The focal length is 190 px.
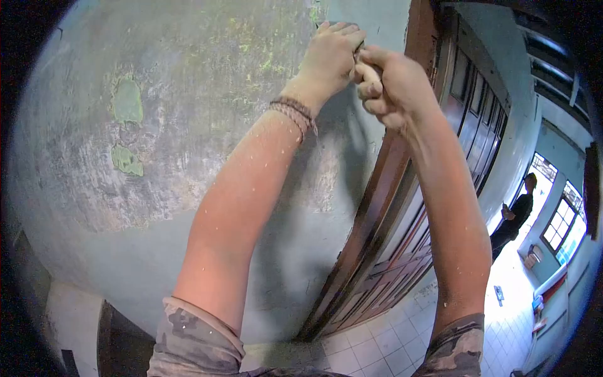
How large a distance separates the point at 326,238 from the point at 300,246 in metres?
0.074

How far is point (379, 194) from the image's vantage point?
18.29 inches

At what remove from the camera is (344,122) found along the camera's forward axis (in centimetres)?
34.7

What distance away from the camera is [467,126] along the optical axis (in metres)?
0.393

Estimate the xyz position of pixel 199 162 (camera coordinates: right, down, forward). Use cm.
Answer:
(-18.3, -5.1, 30.6)

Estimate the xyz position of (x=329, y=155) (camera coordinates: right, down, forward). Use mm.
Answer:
(52, -70, 378)

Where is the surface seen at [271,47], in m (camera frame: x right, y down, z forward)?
(-0.049, -0.226, 0.239)

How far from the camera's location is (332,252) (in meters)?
0.563

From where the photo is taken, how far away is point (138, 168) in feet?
0.859

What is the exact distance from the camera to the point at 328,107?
12.90 inches

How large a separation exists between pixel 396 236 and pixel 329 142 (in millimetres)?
390

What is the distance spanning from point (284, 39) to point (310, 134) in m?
0.180

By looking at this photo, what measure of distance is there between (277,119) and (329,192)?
0.868ft

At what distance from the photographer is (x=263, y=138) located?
0.619 ft

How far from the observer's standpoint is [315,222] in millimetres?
470

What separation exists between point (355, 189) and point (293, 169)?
0.540 feet

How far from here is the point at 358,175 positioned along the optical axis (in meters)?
0.424

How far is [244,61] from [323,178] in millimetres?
275
